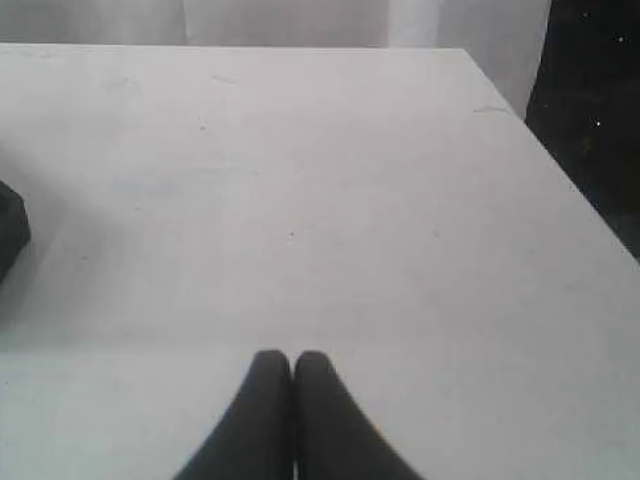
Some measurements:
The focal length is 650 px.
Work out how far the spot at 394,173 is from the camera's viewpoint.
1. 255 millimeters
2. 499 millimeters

2

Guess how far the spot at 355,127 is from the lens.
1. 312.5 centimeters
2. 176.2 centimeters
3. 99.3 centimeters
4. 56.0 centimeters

4

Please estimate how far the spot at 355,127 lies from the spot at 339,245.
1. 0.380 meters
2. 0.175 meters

2

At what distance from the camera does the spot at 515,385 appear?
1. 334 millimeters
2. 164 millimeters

1

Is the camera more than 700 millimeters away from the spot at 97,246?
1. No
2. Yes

1

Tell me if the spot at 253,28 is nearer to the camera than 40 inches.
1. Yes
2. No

1

